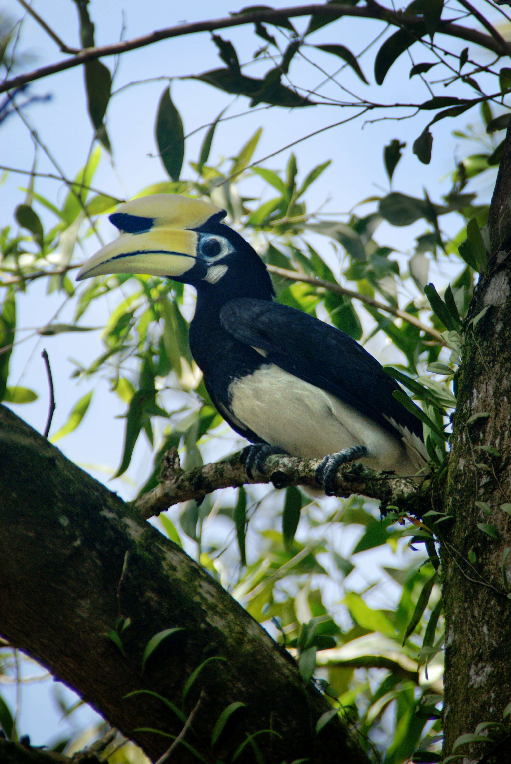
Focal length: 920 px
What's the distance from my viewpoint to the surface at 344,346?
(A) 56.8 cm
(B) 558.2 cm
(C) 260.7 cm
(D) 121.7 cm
(D) 121.7 cm
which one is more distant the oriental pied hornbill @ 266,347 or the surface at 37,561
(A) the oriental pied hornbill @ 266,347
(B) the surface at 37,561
(A) the oriental pied hornbill @ 266,347
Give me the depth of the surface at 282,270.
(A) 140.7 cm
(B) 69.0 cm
(A) 140.7 cm
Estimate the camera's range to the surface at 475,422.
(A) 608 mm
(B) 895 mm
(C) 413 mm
(B) 895 mm
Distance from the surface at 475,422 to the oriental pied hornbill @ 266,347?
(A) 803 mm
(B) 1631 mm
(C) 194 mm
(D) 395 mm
(D) 395 mm
